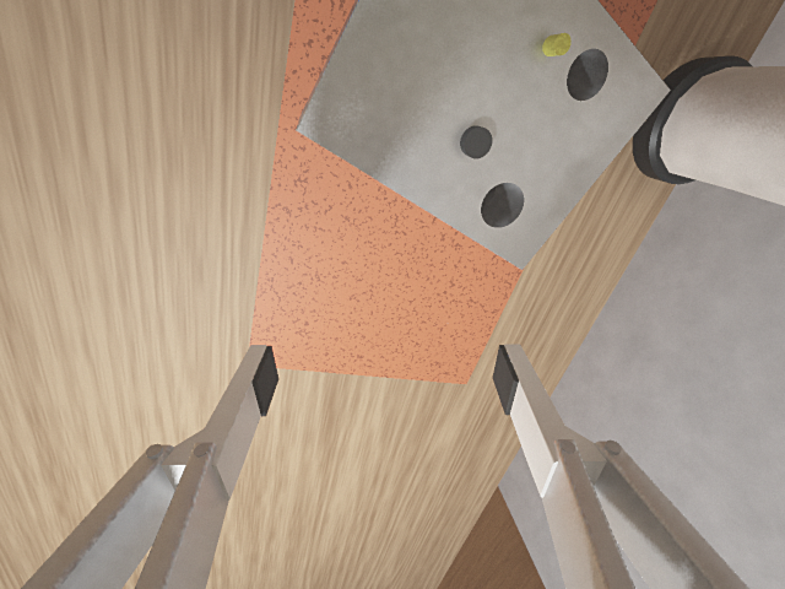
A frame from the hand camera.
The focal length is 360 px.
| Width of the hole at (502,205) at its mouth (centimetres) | 2.8 |
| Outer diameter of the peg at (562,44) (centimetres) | 0.9 |
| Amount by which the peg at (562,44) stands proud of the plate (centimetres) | 1.0 |
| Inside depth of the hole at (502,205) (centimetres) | 4.0 |
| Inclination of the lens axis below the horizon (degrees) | 58 |
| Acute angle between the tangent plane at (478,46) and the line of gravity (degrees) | 90 |
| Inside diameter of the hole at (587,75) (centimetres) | 2.4 |
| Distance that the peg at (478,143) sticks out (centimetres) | 0.6 |
